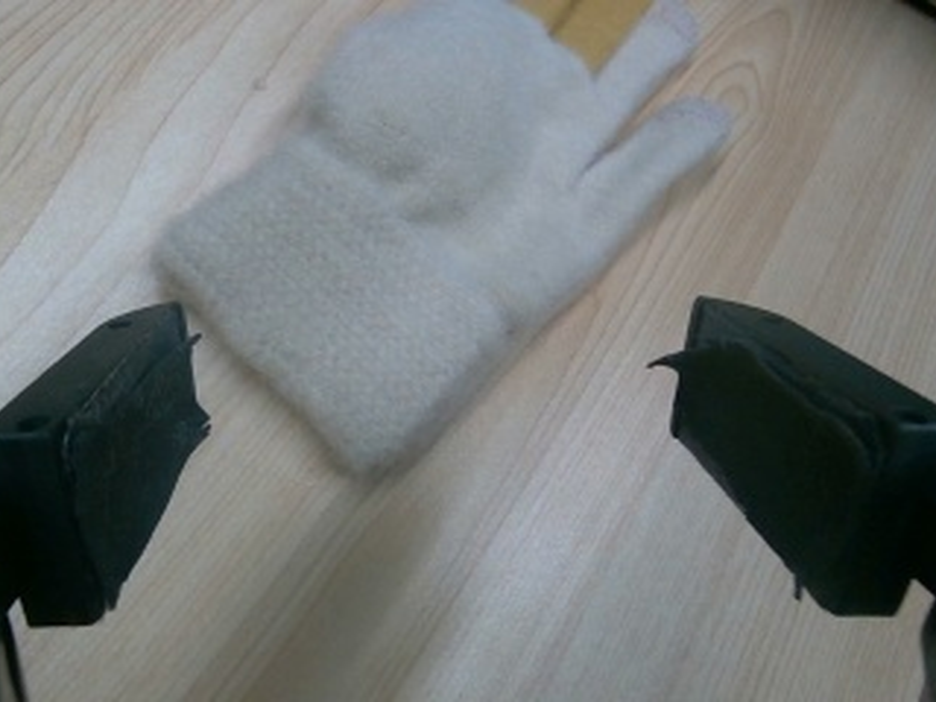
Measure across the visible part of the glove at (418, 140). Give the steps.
Real span ~ 8.9 cm
Edge pixels: (334, 56), (574, 296)
Span in pixels = sqrt((574 - 334)**2 + (296 - 56)**2) = 339 px
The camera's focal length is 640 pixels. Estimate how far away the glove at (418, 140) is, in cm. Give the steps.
Depth = focal length * real span / span in pixels = 640 * 8.9 / 339 = 16.8 cm
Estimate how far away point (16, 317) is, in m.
0.148
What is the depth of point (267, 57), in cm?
18.8
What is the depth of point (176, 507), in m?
0.140
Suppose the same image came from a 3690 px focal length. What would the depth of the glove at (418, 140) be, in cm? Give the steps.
Depth = focal length * real span / span in pixels = 3690 * 8.9 / 339 = 96.9 cm
